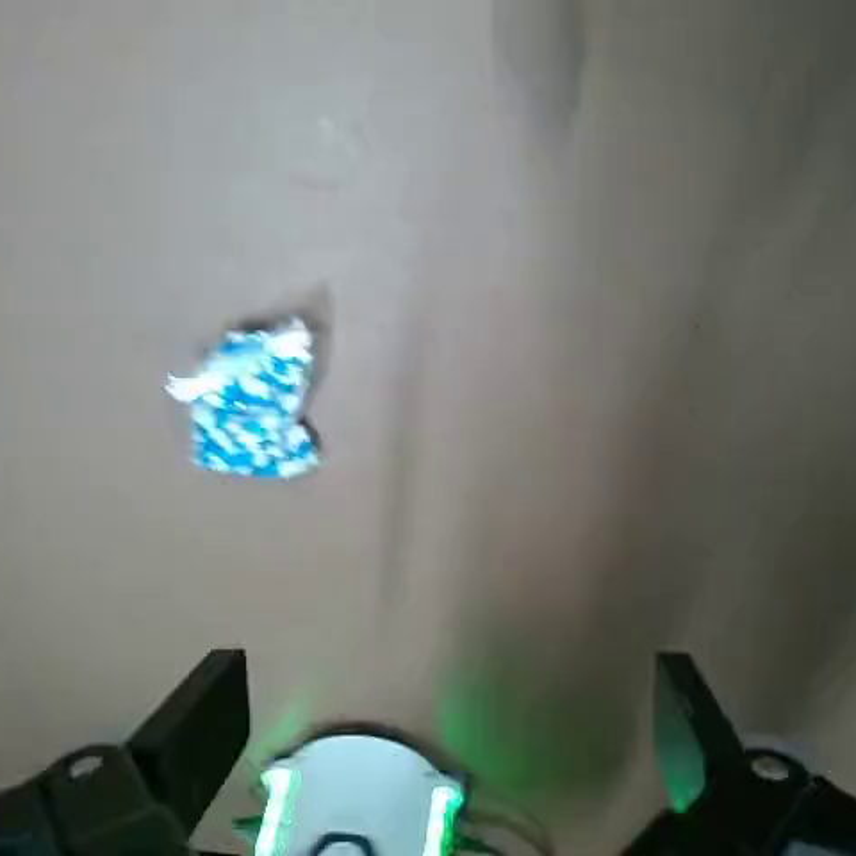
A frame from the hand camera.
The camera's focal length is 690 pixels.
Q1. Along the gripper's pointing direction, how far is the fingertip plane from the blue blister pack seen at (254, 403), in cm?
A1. Around 29.7 centimeters to go.

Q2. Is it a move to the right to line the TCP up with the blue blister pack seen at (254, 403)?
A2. no

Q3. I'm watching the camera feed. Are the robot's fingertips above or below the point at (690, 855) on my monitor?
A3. In the 2D image, the robot's fingertips are above the point at (690, 855).

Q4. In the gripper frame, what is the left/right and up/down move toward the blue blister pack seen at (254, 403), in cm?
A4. Shift 15.1 centimeters left and 3.5 centimeters up.

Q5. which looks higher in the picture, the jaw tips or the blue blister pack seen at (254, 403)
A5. In the picture, the blue blister pack seen at (254, 403) appears higher than the jaw tips.

